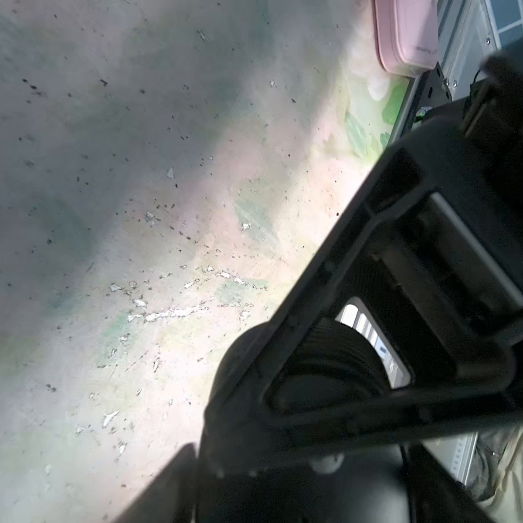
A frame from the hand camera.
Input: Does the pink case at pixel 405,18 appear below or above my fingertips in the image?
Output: above
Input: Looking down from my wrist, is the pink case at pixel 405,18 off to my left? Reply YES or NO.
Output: NO
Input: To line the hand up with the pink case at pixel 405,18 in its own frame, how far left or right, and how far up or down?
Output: 0.104 m to the right, 0.174 m up
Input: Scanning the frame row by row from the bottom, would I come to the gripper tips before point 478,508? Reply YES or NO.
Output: NO
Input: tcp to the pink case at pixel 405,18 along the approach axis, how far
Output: 0.309 m
